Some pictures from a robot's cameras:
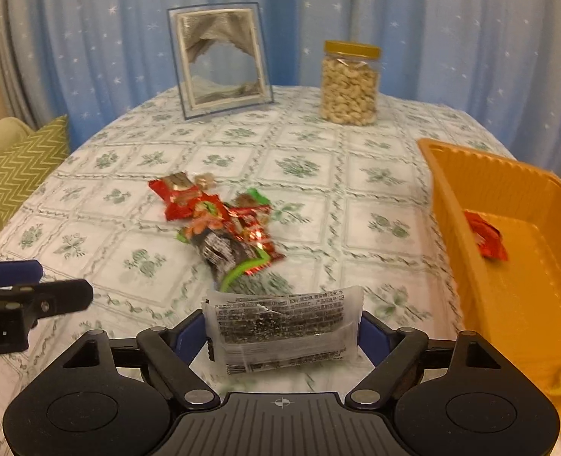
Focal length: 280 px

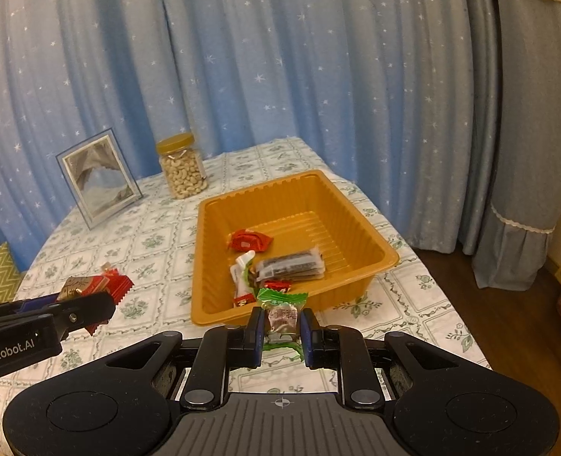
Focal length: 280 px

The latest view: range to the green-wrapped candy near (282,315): 0.130 metres
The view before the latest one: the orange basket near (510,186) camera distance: 0.237 metres
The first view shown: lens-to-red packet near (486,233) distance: 0.204 metres
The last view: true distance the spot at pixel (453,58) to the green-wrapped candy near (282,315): 1.224 metres
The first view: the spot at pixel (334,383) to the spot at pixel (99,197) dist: 0.326 metres
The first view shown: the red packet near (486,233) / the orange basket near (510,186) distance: 0.096 metres
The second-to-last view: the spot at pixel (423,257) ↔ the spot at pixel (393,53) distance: 0.664 metres
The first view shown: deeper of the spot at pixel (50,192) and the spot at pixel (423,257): the spot at pixel (50,192)
